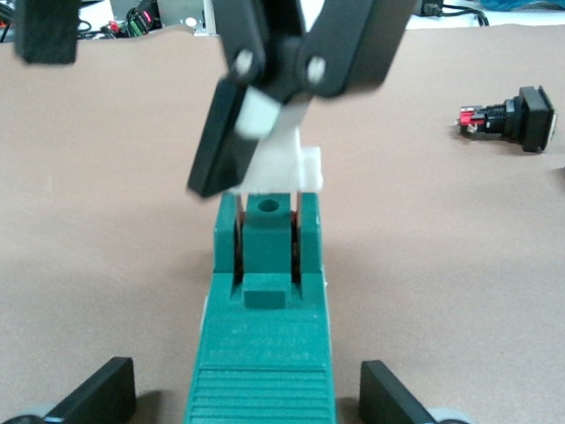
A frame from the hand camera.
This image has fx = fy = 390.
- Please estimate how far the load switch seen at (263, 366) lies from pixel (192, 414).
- 1.0 in
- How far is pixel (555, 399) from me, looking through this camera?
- 5.6 in
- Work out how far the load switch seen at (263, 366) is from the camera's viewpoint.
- 4.6 in
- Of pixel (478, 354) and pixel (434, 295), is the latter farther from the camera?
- Yes
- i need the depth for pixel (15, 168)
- 11.3 in
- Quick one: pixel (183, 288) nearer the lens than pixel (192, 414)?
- No
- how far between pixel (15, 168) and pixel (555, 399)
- 13.6 in
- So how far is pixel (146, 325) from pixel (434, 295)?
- 5.2 in
